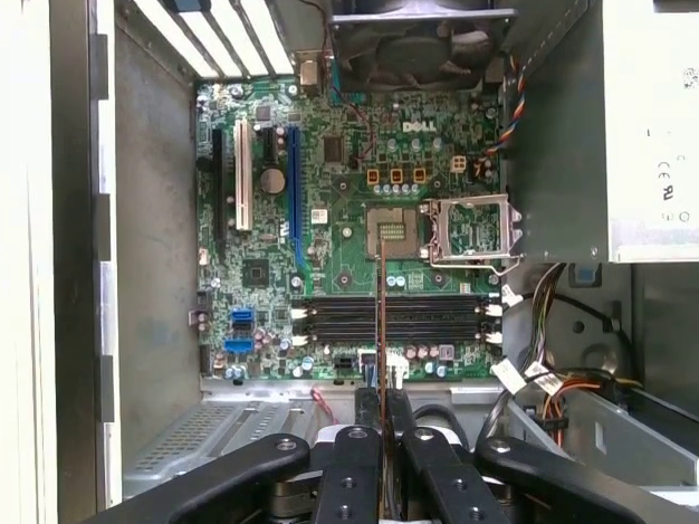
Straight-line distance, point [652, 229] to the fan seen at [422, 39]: 15.0 centimeters.
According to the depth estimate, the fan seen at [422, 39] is 23.7 centimeters from the camera.
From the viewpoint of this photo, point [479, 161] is 34.7 centimeters away.
